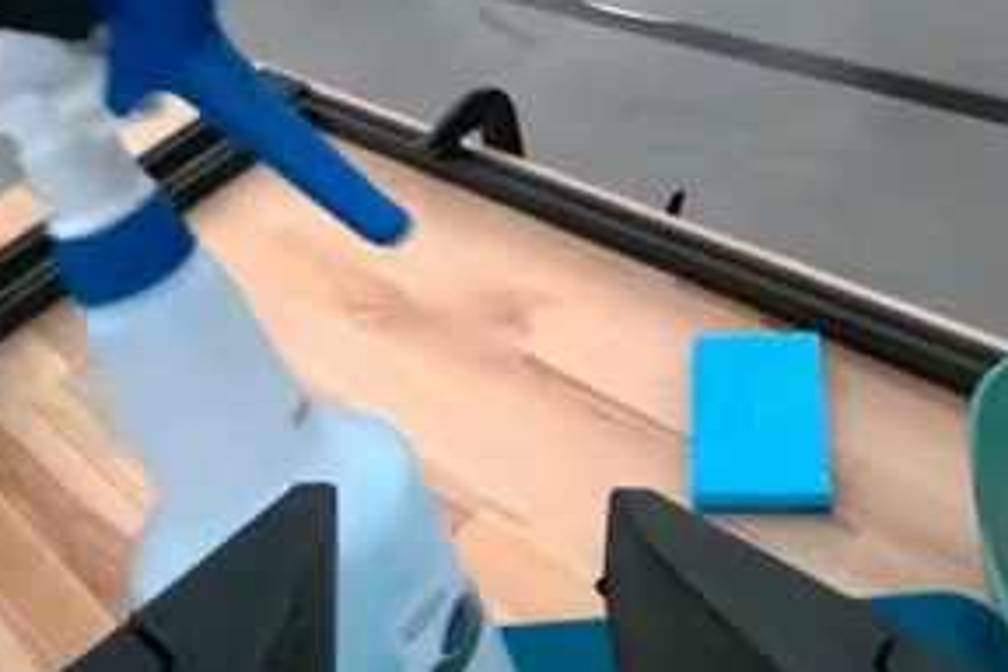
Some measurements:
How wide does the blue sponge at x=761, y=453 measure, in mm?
I'd put it at 60 millimetres.
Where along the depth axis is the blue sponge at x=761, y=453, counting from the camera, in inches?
I'd say 21.3 inches.
